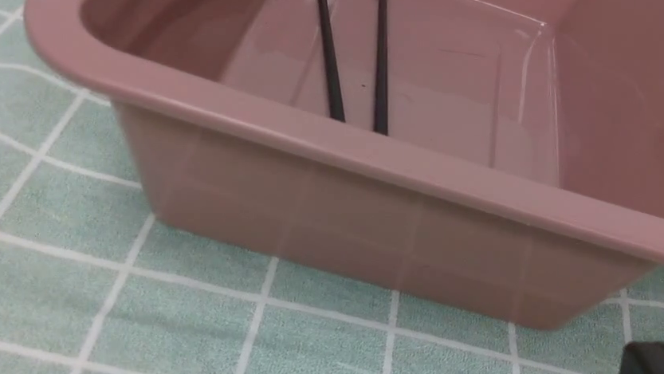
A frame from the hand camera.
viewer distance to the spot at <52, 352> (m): 0.230
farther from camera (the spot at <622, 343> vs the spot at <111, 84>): spot at <622, 343>
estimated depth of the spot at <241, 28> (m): 0.367
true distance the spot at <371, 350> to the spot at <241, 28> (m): 0.187
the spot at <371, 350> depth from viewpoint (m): 0.254
